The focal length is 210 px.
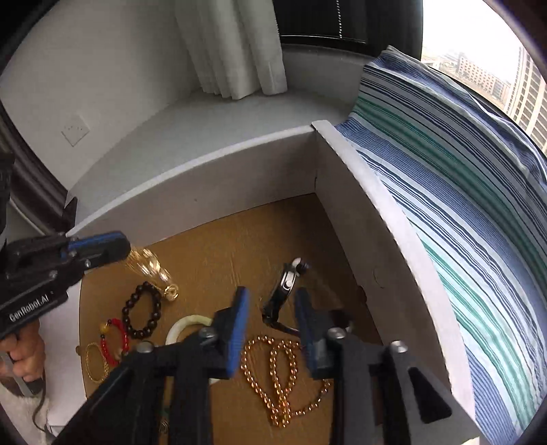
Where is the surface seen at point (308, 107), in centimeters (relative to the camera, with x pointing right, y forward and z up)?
(7.9, 38.8, 27.5)

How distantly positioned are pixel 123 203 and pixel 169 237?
91 mm

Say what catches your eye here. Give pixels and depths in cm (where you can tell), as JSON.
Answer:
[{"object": "dark bead bracelet", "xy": [142, 310]}, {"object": "box", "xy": [376, 240], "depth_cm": 14.0}, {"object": "amber bead strand", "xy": [280, 373]}, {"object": "white bangle", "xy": [185, 323]}, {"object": "dark wristwatch", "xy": [285, 288]}]

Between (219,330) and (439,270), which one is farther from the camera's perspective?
(439,270)

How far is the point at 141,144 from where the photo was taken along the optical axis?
0.462 metres

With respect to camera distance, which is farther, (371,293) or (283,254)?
(283,254)

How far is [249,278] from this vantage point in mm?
223

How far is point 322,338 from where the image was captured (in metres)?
0.077

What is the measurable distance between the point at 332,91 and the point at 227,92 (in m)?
0.279

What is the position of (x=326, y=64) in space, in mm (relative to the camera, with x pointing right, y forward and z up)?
(116, 326, 362)

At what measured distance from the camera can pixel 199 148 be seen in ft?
1.235

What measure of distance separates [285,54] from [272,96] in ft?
0.396

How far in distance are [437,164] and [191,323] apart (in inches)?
16.59

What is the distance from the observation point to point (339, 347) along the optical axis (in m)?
0.070

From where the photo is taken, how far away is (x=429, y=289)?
0.096m

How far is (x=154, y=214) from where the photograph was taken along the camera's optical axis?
0.729 ft

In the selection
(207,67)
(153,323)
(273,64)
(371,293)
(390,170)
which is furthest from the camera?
(207,67)

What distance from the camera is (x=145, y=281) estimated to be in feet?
0.764
